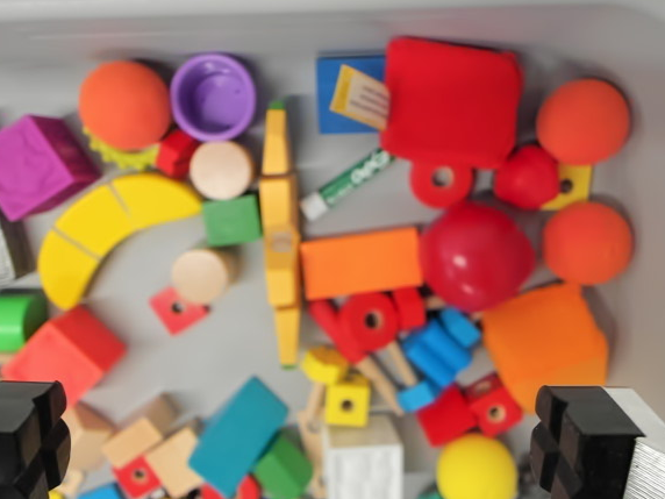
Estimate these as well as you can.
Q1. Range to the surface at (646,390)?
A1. about 43.1 cm

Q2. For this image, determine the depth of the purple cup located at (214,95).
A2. about 43.8 cm

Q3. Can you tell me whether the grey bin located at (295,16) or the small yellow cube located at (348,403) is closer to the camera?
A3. the grey bin

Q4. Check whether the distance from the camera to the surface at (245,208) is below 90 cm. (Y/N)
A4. Y

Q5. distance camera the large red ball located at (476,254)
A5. about 40.2 cm

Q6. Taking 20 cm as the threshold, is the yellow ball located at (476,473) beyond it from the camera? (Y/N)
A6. Y

